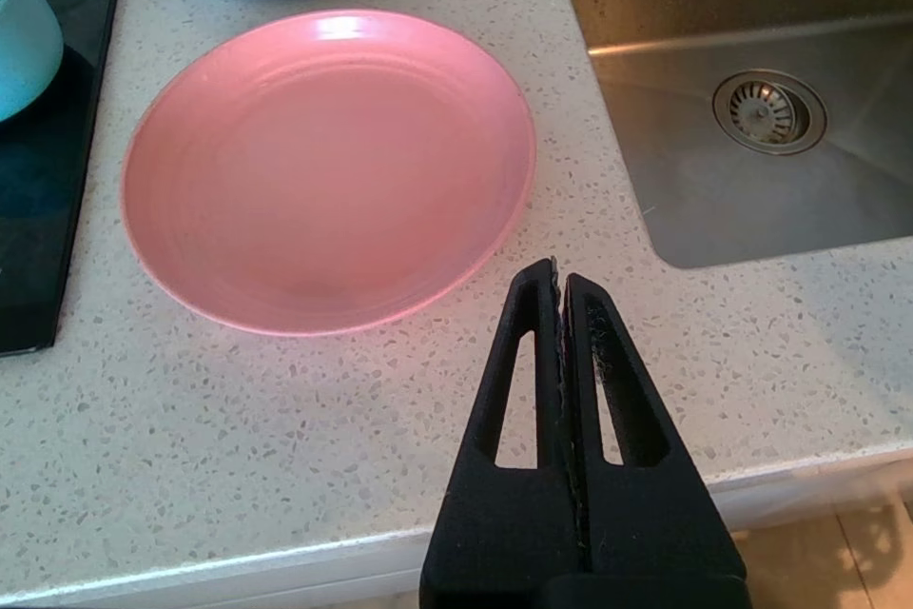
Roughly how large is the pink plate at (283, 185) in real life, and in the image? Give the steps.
Real span ≈ 19.4 cm
Endpoints: (127, 232), (530, 113)
Span in the image = √((530 - 127)² + (232 - 113)²) = 420 px
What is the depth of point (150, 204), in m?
0.29
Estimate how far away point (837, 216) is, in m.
0.57
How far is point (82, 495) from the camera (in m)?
0.26
